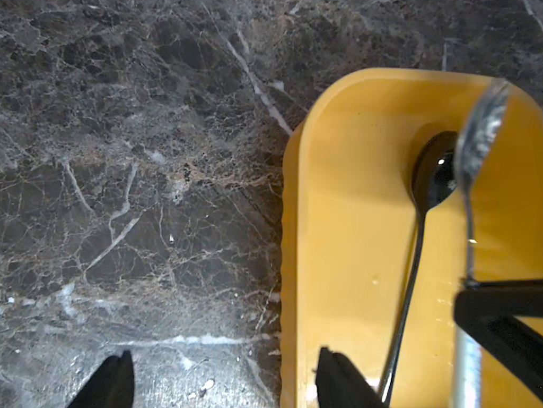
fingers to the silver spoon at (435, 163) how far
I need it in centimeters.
21.4

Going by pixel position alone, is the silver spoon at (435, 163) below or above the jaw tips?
above

